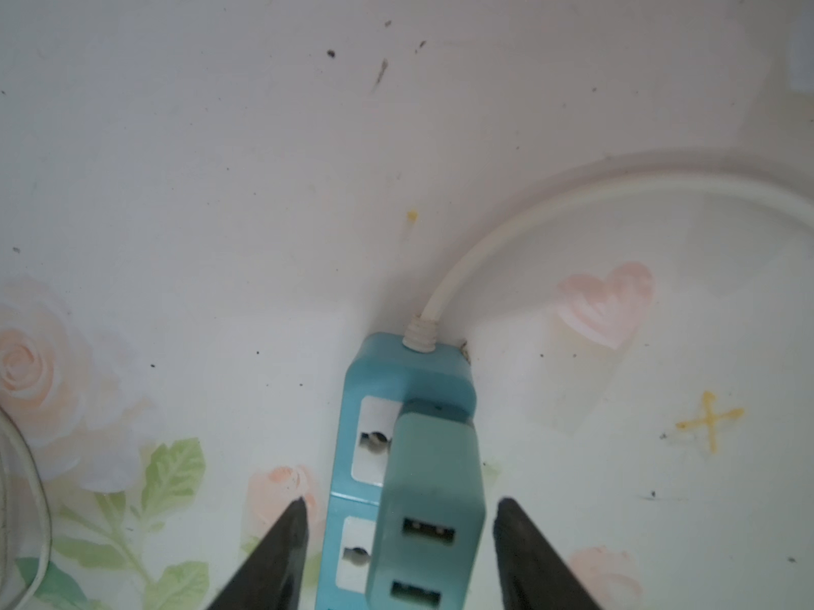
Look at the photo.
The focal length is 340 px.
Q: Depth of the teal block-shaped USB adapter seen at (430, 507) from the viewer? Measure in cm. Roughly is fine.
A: 8 cm
